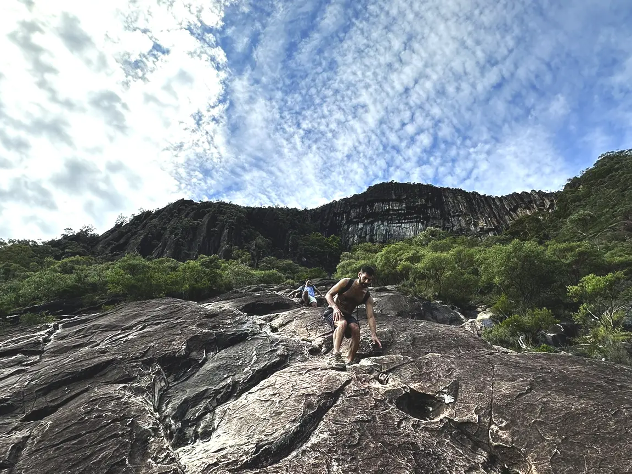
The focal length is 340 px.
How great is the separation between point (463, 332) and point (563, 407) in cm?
498

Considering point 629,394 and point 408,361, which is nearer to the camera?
point 629,394

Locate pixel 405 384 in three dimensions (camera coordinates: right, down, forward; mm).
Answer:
(1969, 3222, 7369)

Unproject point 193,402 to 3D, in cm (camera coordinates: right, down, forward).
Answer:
(-277, 378, 776)

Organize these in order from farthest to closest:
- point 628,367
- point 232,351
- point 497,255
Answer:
point 497,255 > point 232,351 > point 628,367

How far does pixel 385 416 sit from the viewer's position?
242 inches

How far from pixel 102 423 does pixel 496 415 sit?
23.5ft

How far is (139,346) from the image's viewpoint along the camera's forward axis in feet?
35.0

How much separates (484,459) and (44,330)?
2091 centimetres

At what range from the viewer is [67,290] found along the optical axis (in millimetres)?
34683

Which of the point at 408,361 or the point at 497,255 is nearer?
the point at 408,361

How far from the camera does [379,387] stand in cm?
722

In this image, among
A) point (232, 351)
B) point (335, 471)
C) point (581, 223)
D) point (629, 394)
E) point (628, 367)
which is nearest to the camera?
point (335, 471)

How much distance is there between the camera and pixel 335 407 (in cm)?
634

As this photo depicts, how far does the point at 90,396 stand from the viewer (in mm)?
7483

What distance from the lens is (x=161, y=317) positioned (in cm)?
1445

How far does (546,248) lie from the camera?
101 ft

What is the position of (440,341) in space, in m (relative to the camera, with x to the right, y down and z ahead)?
(3.64, 3.06, 9.83)

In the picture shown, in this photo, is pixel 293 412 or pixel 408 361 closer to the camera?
pixel 293 412

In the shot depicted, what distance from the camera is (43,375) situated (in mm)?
9375

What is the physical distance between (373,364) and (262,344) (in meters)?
3.96

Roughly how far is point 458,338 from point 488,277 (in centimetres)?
1771

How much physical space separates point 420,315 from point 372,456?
1617cm
